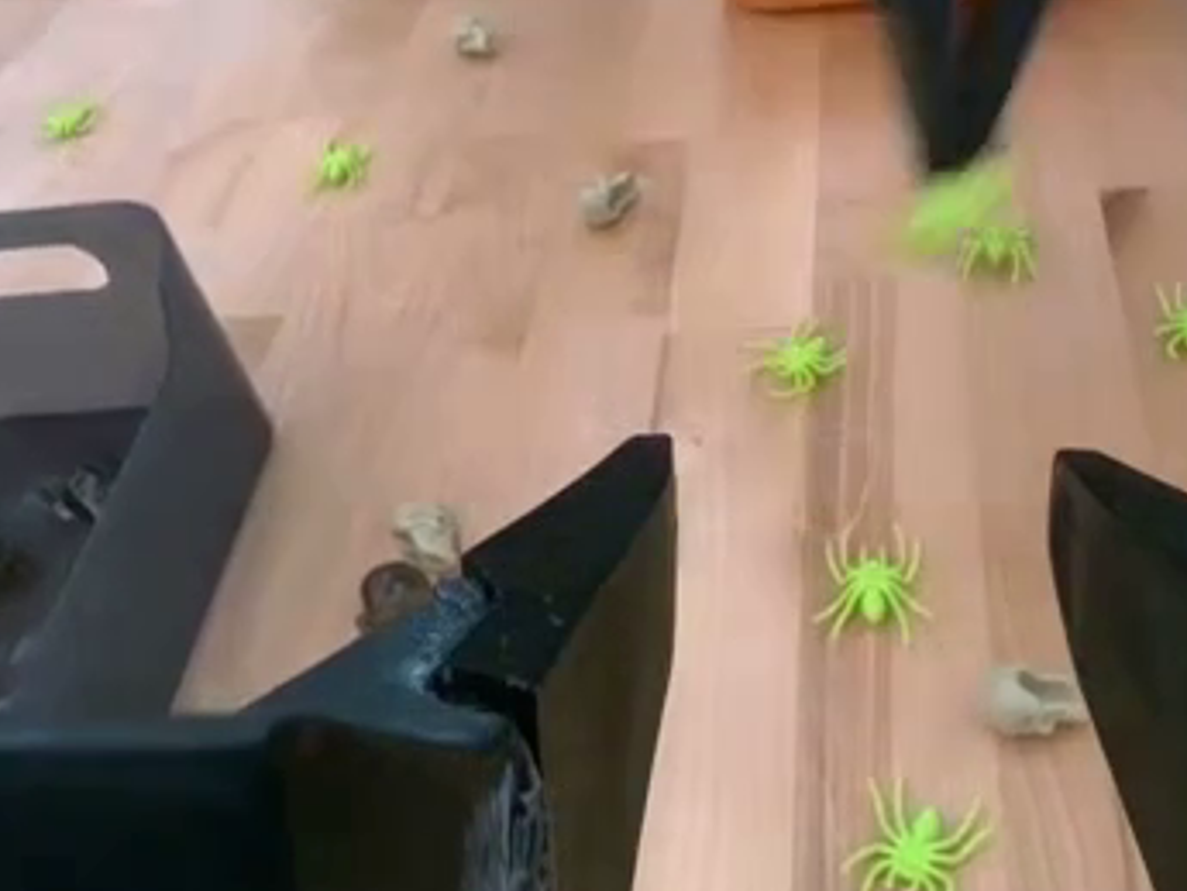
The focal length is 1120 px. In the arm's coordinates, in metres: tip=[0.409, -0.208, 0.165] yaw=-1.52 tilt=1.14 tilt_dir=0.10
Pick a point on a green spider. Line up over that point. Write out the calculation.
Green spider: pixel (916, 858)
Where the gripper would land: below the image
Offset right in the image ≈ 0.009 m
Offset up in the image ≈ 0.023 m
Image right, in the arm's axes = (cos(yaw), sin(yaw)) = (cos(-1.52), sin(-1.52)) = (0.051, -0.999)
Image up, in the arm's axes = (-sin(yaw), cos(yaw)) = (0.999, 0.051)
Move = offset right × image right + offset up × image up = 0.009 × (0.051, -0.999) + 0.023 × (0.999, 0.051) = (0.023, -0.008) m
New position = tip + move = (0.409, -0.208) + (0.023, -0.008) = (0.432, -0.216) m
Length of the move = √(0.023² + (-0.008)²) = 0.024 m
Lined up already (within 0.02 m)? 0.024 ≥ 0.02, so no
